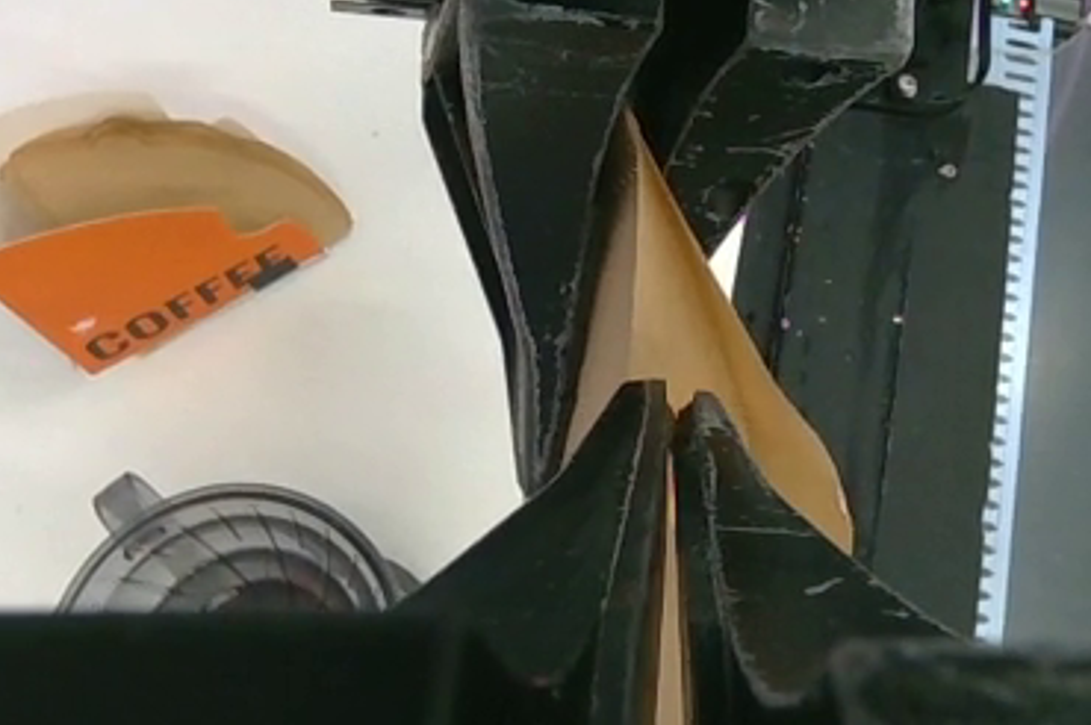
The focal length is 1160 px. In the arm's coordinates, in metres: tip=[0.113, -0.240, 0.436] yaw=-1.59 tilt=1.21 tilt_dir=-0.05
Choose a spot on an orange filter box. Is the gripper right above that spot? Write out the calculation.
Orange filter box: pixel (128, 228)
Spot straight below the gripper: (617, 608)
Offset right in the image ≈ -0.206 m
Offset up in the image ≈ 0.144 m
Image right, in the arm's axes = (cos(yaw), sin(yaw)) = (cos(-1.59), sin(-1.59)) = (-0.019, -1.000)
Image up, in the arm's axes = (-sin(yaw), cos(yaw)) = (1.000, -0.019)
Move = offset right × image right + offset up × image up = -0.206 × (-0.019, -1.000) + 0.144 × (1.000, -0.019) = (0.148, 0.203) m
Goal = tip + move = (0.113, -0.240) + (0.148, 0.203) = (0.261, -0.037) m
Distance to move = √(0.148² + 0.203²) = 0.251 m
Lined up (within 0.02 m)? 0.251 ≥ 0.02, so no
